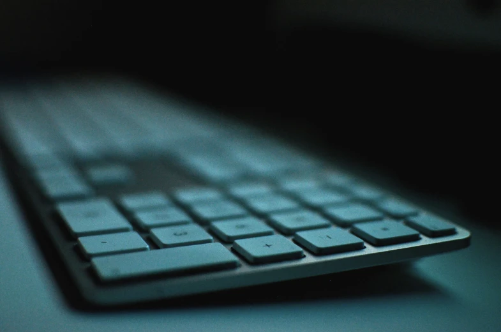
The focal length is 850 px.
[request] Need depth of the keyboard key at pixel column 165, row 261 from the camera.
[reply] around 198 mm
